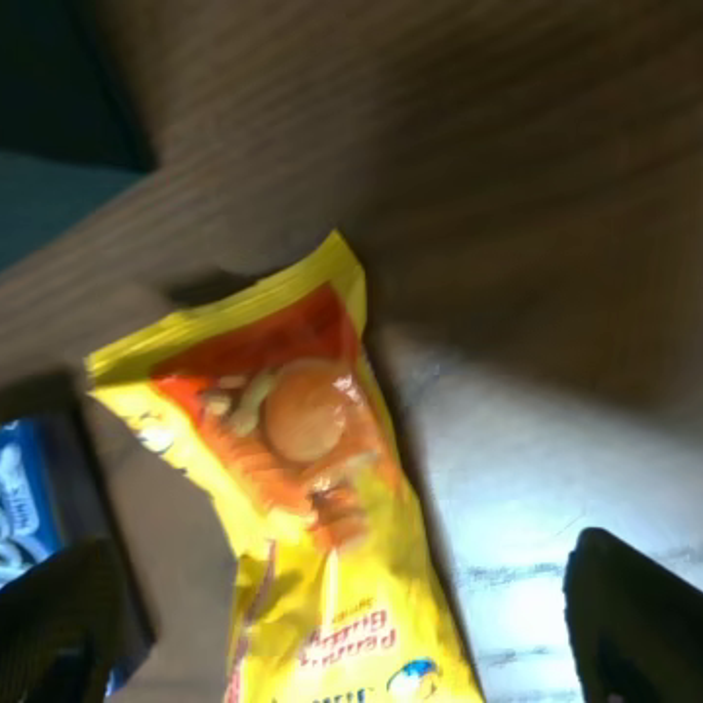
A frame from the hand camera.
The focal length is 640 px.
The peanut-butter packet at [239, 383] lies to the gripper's left.
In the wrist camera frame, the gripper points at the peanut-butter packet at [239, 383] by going up.
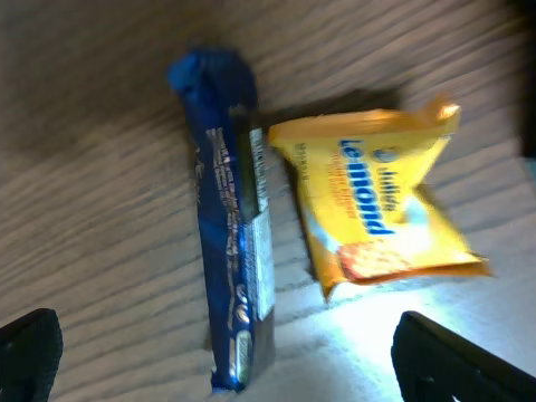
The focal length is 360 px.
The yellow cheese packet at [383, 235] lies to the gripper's right.
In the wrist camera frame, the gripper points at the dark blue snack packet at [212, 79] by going up.
